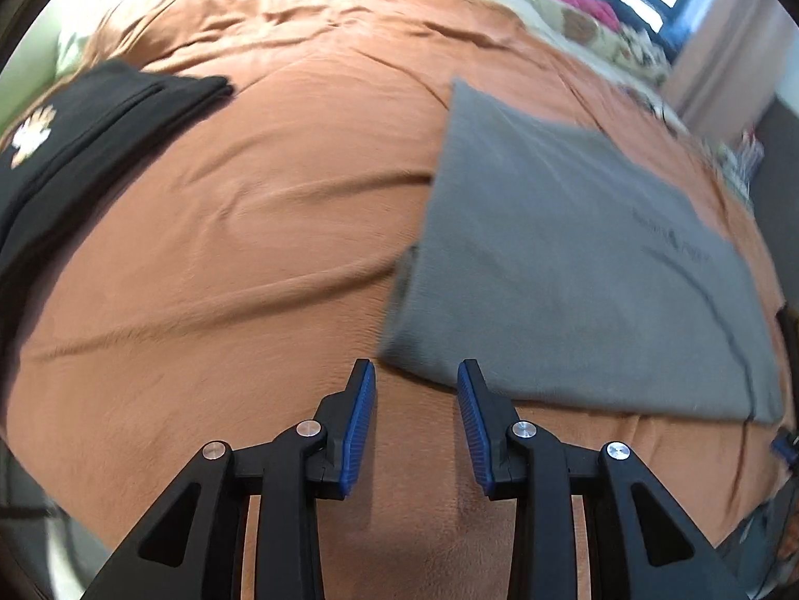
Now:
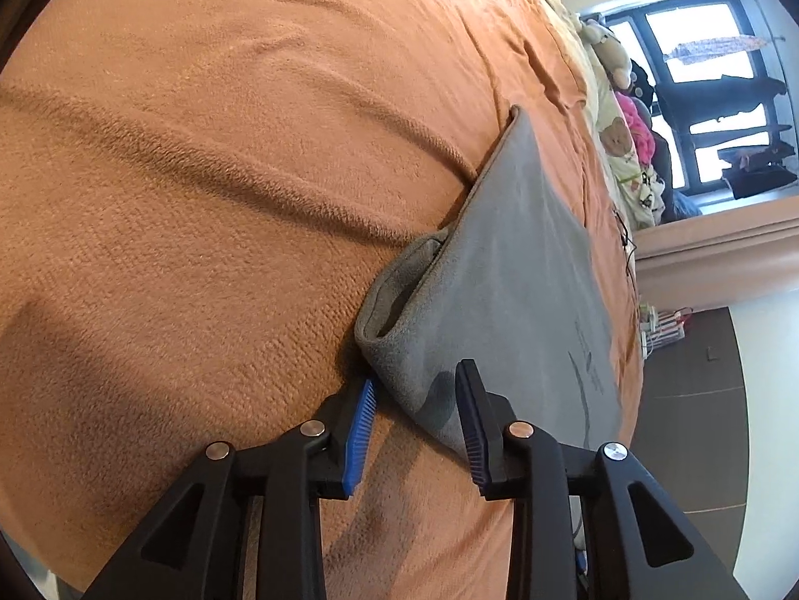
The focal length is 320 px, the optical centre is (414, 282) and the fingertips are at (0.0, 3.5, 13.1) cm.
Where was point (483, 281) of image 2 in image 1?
[477, 252]
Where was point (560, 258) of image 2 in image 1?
[579, 172]
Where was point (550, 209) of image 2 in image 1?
[542, 139]
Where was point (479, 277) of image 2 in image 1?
[469, 251]
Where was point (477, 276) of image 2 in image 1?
[467, 251]
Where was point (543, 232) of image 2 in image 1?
[542, 163]
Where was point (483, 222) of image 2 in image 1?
[453, 205]
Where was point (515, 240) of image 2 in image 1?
[504, 193]
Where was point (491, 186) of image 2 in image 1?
[448, 169]
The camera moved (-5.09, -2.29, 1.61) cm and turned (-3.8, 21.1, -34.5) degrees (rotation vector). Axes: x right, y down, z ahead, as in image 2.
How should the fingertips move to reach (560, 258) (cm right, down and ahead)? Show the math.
In image 1: (579, 172)
Lens distortion: too large to triangulate
Depth by eye ≈ 30.3 cm
Right of the camera ≈ 15.0 cm
Down from the camera ≈ -2.5 cm
From the fingertips = (right, down, depth) − fingertips = (15.0, -2.5, 30.3) − (0.0, 3.5, 13.1) = (15.0, -6.0, 17.2) cm
Is that point where the fingertips would close? no
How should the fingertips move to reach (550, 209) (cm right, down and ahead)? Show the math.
In image 1: (542, 139)
Lens distortion: too large to triangulate
Depth by eye ≈ 30.5 cm
Right of the camera ≈ 14.1 cm
Down from the camera ≈ -7.6 cm
From the fingertips = (right, down, depth) − fingertips = (14.1, -7.6, 30.5) − (0.0, 3.5, 13.1) = (14.1, -11.1, 17.4) cm
Is that point where the fingertips would close? no
